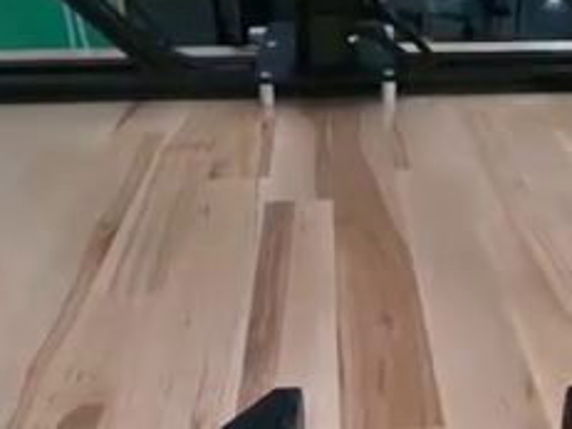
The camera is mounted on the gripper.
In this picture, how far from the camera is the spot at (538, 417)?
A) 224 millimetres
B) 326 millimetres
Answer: B
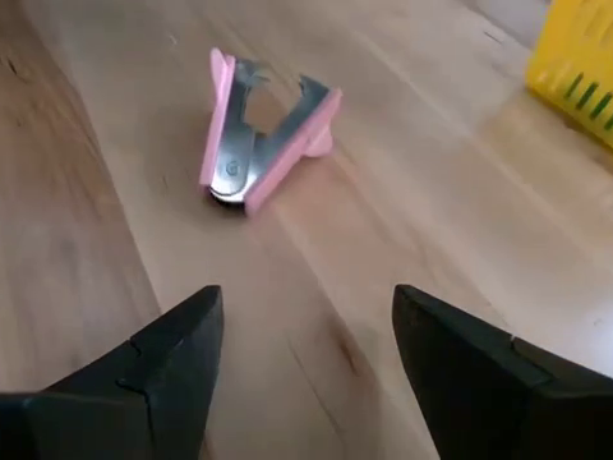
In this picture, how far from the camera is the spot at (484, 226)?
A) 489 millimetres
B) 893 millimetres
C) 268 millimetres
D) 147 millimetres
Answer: D
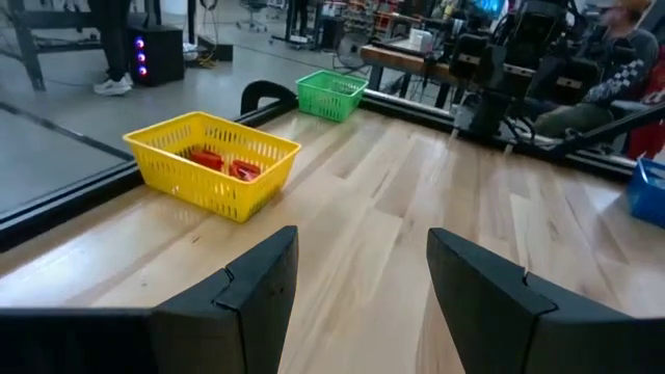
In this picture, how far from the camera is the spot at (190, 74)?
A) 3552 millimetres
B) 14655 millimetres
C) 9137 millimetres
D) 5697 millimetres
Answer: A
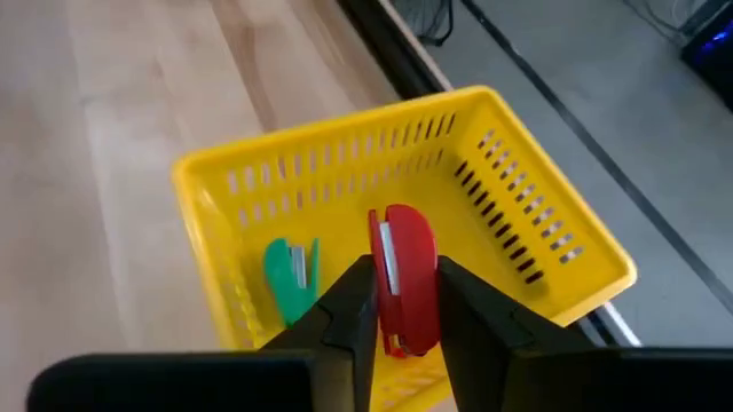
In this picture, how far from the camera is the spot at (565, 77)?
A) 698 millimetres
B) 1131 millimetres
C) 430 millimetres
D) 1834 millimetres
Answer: D
